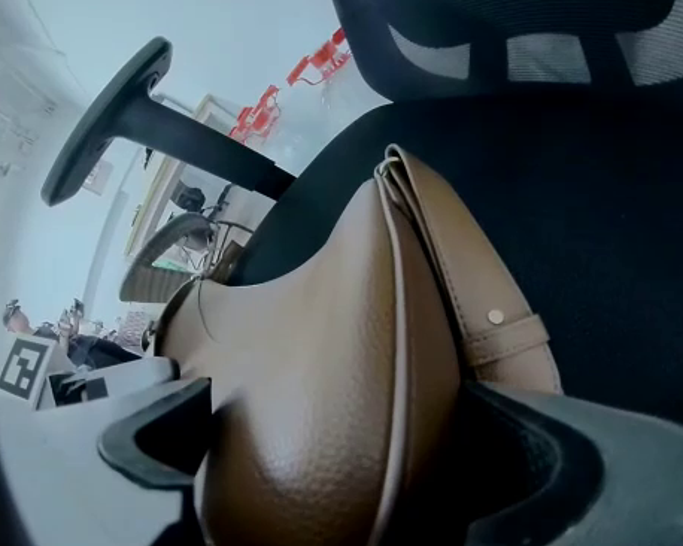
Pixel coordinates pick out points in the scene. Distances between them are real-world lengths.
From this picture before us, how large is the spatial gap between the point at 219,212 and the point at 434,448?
3.366m

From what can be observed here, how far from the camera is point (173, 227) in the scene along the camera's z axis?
72.7cm

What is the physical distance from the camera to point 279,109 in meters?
0.500

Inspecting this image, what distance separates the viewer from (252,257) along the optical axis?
253mm

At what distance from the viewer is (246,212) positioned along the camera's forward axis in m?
2.033

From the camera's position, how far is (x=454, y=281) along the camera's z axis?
0.106 meters

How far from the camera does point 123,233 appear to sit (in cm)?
241.9

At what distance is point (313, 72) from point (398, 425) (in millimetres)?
588

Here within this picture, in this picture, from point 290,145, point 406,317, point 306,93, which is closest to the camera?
point 406,317

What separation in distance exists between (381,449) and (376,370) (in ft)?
0.089

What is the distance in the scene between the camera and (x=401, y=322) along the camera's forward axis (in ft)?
0.281

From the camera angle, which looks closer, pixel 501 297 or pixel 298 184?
pixel 501 297

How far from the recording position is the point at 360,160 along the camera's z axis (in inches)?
9.21

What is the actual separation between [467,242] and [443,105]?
0.713 feet

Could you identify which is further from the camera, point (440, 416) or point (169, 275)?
point (169, 275)

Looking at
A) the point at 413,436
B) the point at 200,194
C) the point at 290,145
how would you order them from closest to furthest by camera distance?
the point at 413,436 → the point at 290,145 → the point at 200,194

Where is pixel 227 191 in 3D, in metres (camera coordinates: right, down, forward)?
(-1.721, -1.241, 3.063)

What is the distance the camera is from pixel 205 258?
2.989 feet

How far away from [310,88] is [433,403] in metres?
0.578

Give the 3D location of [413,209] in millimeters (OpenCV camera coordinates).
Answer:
(39, -34, 118)

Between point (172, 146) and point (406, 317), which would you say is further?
point (172, 146)

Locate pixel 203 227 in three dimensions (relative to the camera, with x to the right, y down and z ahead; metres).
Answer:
(-0.607, -0.202, 0.882)
